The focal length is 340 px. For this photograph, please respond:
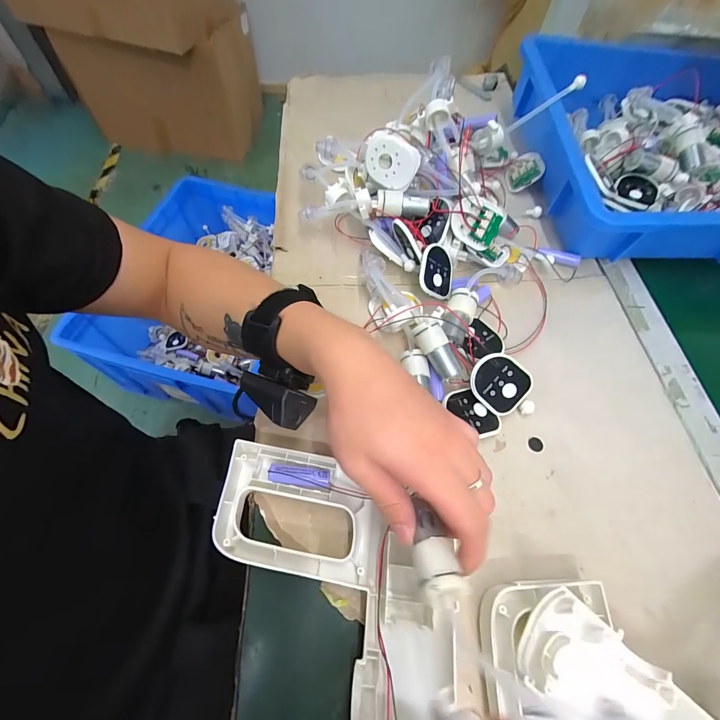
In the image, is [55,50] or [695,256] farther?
[55,50]

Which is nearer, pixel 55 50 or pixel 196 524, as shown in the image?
pixel 196 524

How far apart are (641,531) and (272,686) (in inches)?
12.20

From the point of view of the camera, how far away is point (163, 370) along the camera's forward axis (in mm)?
639

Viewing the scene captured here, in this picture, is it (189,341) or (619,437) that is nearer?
(619,437)

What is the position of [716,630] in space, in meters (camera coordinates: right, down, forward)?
(0.266, 0.202, 0.258)

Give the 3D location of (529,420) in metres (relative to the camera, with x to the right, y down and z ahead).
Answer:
(0.164, 0.059, 0.334)

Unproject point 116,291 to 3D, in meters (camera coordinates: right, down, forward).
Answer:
(-0.189, -0.053, 0.267)

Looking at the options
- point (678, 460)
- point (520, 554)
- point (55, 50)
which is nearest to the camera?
point (520, 554)

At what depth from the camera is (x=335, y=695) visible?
23.6 centimetres

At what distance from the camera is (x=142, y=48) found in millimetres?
1633

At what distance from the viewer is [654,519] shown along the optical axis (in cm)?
29.1

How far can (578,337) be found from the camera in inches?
15.16

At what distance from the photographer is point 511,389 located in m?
0.322

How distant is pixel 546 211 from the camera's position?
1.498 feet

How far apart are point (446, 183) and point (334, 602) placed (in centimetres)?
42.8

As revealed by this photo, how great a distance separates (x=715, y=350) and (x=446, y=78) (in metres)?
0.527

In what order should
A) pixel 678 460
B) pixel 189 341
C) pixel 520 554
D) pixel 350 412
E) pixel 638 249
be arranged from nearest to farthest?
pixel 350 412 → pixel 520 554 → pixel 678 460 → pixel 638 249 → pixel 189 341

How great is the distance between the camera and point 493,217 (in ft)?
1.263

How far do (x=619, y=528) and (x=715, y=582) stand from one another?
2.94 inches

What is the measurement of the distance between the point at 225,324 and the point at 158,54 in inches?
83.85

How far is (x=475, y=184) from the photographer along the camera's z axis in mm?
375

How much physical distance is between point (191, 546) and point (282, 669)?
0.145 m
